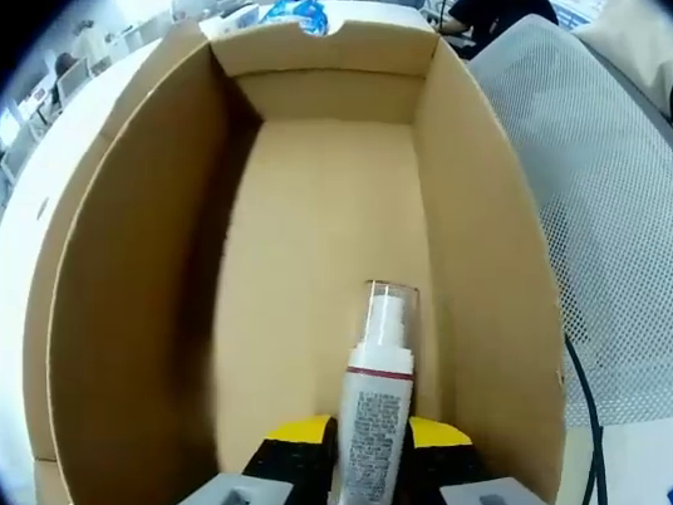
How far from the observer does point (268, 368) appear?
12.1 centimetres

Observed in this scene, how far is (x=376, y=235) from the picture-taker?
0.153m

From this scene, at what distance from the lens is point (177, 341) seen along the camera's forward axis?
0.120 metres

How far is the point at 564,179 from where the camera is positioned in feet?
0.553

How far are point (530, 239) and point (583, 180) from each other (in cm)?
18.8

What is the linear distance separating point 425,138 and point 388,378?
0.153m

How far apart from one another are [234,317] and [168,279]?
0.139ft

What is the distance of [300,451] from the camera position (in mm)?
67

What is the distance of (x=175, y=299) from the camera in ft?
0.409

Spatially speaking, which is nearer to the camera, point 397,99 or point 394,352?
point 394,352

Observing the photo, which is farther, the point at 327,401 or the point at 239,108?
the point at 239,108

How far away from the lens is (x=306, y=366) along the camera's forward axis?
12.2cm

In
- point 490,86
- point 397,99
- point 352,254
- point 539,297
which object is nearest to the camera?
point 539,297

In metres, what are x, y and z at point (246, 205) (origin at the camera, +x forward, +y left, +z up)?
(0.161, 0.057, 0.031)

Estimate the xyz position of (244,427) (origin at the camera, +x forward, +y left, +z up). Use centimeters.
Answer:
(10.8, 5.1, -8.6)

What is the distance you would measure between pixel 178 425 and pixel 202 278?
0.084 m

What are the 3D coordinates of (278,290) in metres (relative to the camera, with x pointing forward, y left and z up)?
(0.138, 0.031, -0.020)

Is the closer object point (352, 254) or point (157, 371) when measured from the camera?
point (157, 371)

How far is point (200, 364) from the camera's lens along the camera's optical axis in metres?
0.121

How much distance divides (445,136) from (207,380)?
18.5cm

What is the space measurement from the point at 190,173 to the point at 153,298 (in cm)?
7.6

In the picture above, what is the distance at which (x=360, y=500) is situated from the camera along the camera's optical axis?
0.066 m

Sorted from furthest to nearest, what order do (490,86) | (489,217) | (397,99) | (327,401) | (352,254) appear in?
(490,86) → (397,99) → (352,254) → (327,401) → (489,217)
